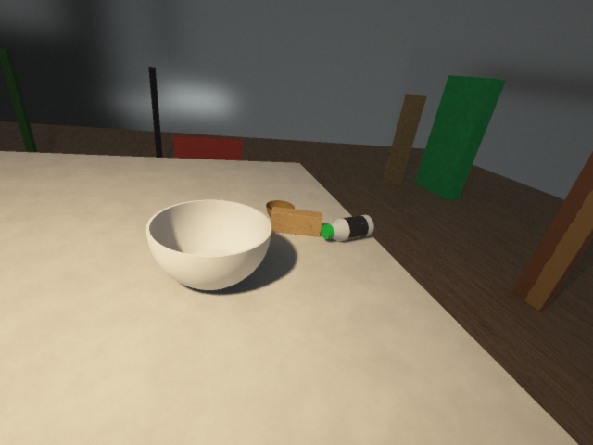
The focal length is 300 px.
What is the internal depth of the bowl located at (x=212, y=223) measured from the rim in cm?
8 cm

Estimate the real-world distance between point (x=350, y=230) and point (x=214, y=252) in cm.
28 cm

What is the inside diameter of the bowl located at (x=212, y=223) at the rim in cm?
18 cm

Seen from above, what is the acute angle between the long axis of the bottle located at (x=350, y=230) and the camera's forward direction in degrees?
58°

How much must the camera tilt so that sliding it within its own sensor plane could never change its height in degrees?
63°

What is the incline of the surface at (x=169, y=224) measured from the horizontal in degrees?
79°

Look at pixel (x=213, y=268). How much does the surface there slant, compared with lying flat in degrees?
84°

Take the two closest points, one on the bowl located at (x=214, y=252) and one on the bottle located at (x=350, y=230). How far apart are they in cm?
15 cm

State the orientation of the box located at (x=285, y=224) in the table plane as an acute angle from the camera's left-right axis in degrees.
0°

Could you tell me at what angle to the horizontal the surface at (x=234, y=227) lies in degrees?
67°

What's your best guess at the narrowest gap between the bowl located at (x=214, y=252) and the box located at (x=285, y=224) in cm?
9 cm

